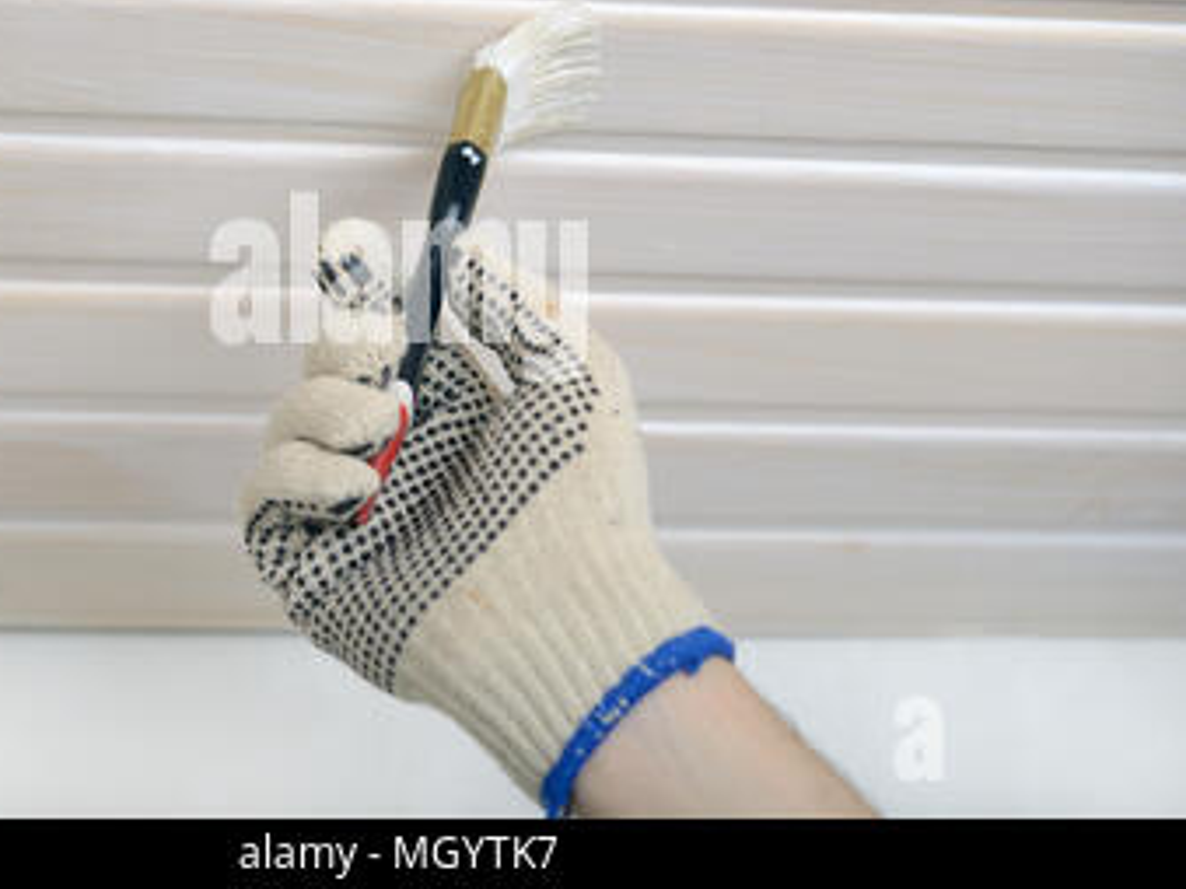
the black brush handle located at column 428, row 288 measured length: 5.5in
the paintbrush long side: 7.6in
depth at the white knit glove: 29.1in
